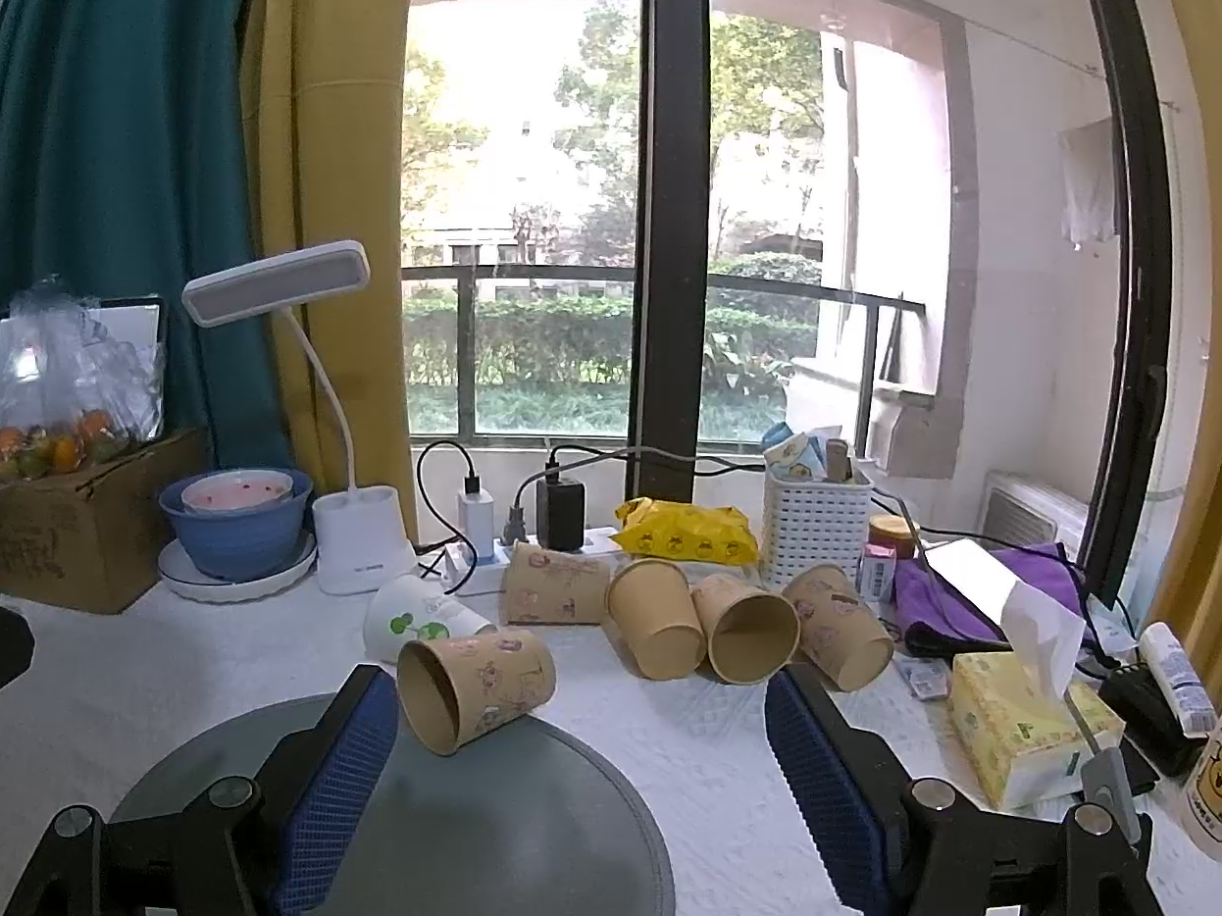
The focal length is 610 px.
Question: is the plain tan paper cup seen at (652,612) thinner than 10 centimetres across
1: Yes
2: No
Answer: 1

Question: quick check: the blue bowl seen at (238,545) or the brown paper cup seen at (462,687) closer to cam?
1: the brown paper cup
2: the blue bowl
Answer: 1

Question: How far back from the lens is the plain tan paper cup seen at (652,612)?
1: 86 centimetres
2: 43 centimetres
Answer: 2

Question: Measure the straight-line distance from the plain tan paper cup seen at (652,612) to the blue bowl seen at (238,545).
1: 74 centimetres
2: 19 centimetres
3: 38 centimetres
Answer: 3

